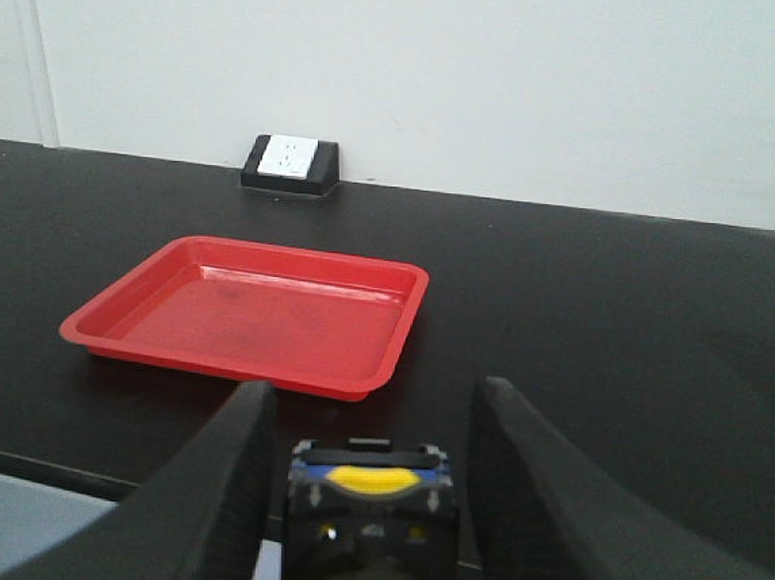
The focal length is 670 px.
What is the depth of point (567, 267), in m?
0.889
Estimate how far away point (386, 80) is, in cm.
109.4
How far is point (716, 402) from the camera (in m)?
0.633
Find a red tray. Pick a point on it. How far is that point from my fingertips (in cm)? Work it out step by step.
Where the fingertips would meet: pixel (372, 428), depth: about 12.0 cm
Red tray: pixel (306, 321), depth: about 73.6 cm
Ahead = object depth - fingertip depth = 73.6 - 12.0 = 61.6 cm
Right of the fingertips: about -7.2 cm
Down from the fingertips: about 3.5 cm
Total distance = sqrt(ahead^2 + right^2 + down^2) = sqrt(61.6^2 + (-7.2)^2 + 3.5^2) = 62.1 cm
